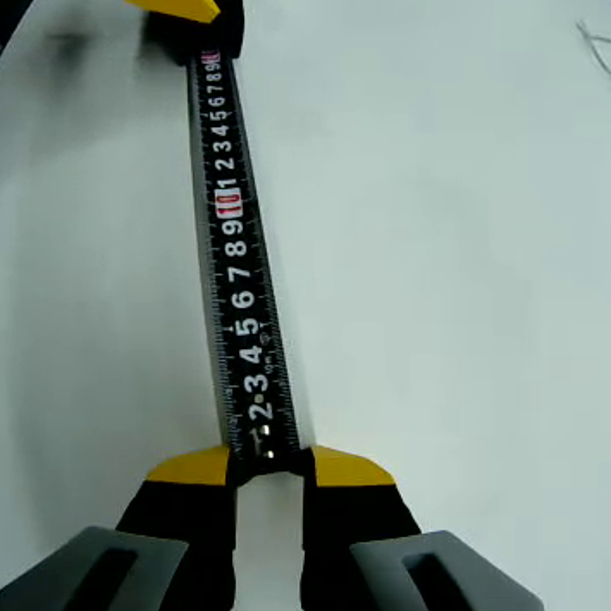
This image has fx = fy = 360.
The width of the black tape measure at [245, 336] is 2 cm.
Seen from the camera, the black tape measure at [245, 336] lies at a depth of 12 cm.
